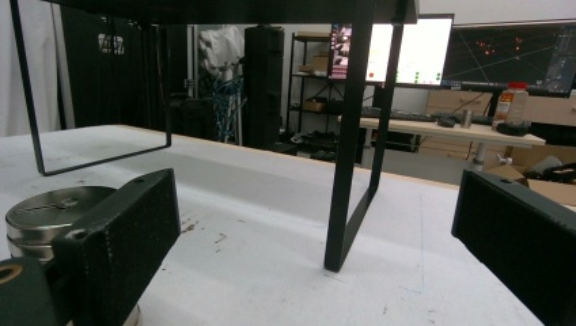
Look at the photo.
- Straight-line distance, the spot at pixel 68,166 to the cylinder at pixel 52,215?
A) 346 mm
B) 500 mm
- A
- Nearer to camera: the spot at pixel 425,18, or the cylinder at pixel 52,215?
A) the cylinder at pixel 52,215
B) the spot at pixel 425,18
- A
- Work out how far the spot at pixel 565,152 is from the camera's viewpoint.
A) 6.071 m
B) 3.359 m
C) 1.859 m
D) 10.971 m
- C
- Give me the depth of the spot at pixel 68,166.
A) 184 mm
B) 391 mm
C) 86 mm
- B
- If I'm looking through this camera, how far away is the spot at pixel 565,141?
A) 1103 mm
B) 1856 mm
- B
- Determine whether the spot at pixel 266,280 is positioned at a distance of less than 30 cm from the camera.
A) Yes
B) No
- A
